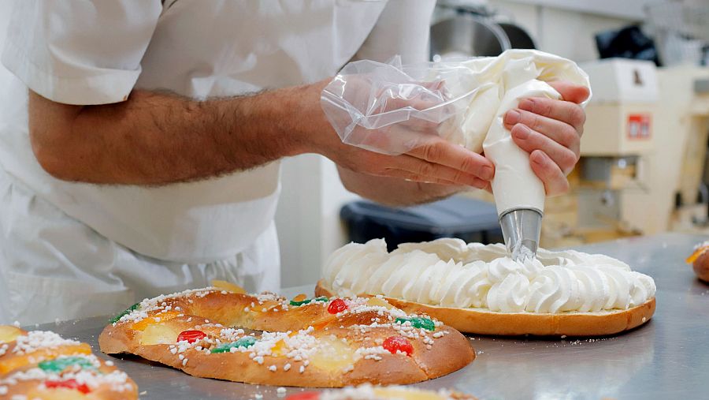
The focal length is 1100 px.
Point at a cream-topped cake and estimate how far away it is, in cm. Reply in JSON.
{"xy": [489, 278], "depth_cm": 101.7}
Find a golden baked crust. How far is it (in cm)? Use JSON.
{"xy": [287, 338], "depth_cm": 90.1}
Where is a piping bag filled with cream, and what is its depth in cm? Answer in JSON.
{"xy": [455, 118], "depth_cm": 104.1}
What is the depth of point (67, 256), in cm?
118.8
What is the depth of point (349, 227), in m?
2.096
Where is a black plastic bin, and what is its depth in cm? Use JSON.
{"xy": [423, 222], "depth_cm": 194.6}
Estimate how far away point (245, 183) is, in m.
1.239
